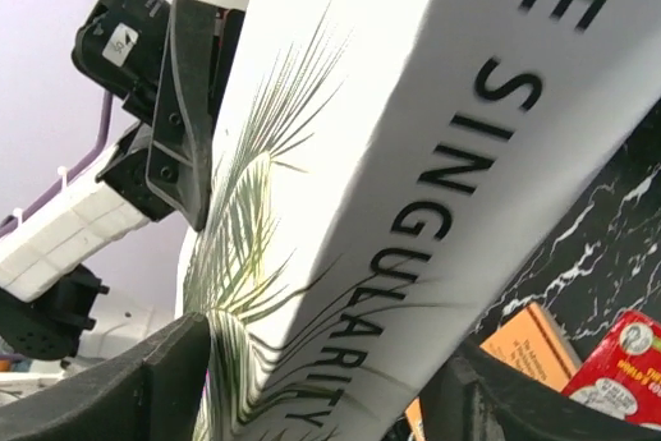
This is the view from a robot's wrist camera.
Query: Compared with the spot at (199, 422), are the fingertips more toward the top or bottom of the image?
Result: top
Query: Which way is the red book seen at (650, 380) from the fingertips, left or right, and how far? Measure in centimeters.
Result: 21.8 centimeters to the right
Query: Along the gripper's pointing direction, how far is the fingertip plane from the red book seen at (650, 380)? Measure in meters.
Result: 0.088 meters
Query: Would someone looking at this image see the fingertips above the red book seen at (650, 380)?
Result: yes
